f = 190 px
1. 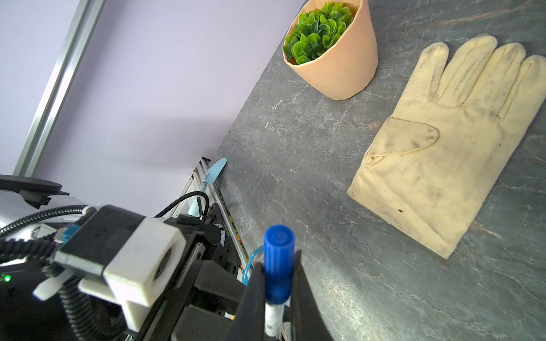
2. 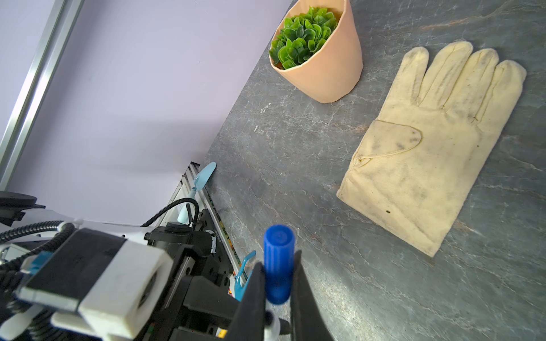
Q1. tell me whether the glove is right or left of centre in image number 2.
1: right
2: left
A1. 1

